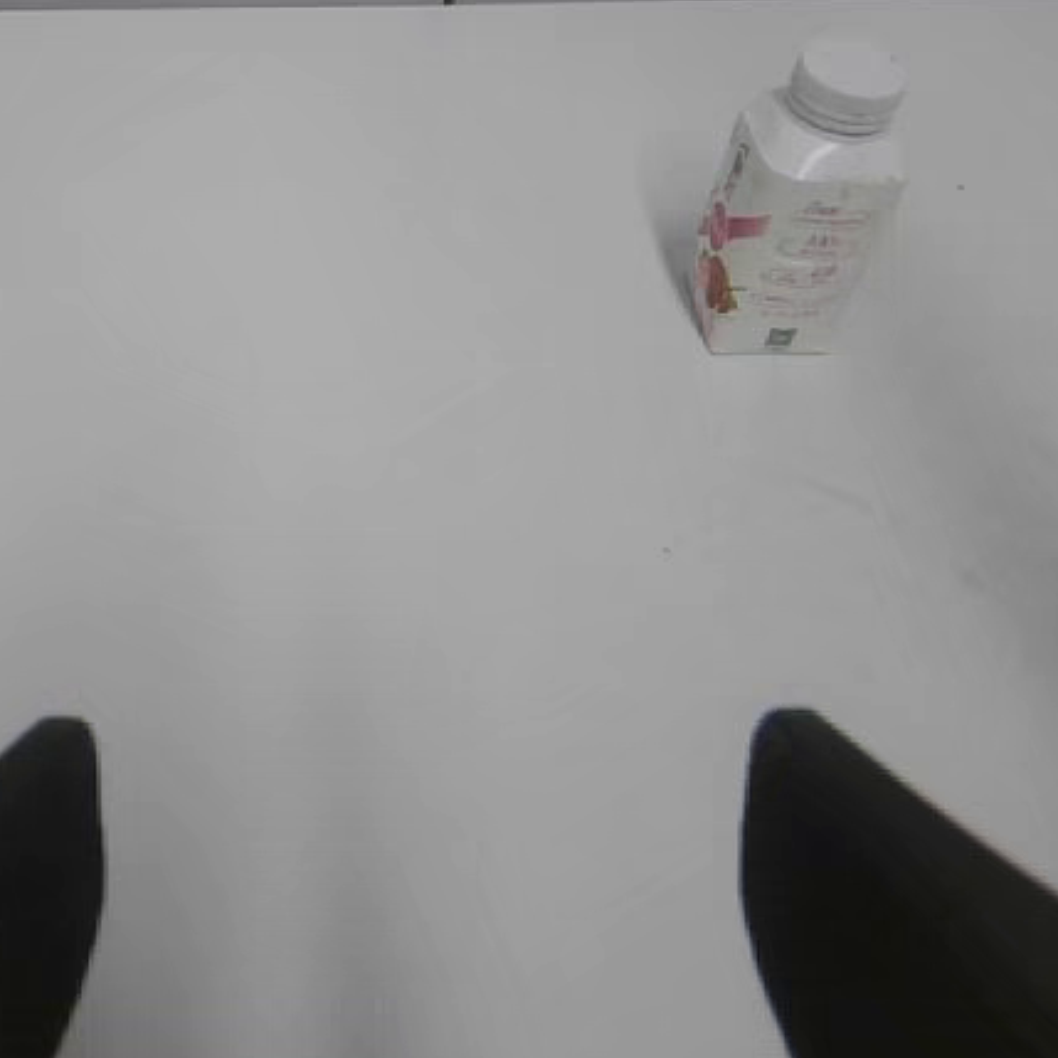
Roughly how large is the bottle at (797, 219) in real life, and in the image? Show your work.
Physical span ≈ 12.6 cm
Edges: (751, 353), (859, 40)
Span in pixels = √((859 − 751)² + (353 − 40)²) = 331 px
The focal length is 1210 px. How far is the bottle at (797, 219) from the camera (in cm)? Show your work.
Distance from the camera = focal length × physical span ÷ span in pixels = 1210 × 12.6 ÷ 331 = 46.1 cm
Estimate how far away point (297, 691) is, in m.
0.399
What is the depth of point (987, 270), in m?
0.560
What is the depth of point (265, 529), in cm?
44.4
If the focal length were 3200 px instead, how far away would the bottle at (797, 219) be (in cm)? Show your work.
Distance from the camera = focal length × physical span ÷ span in pixels = 3200 × 12.6 ÷ 331 = 121.8 cm
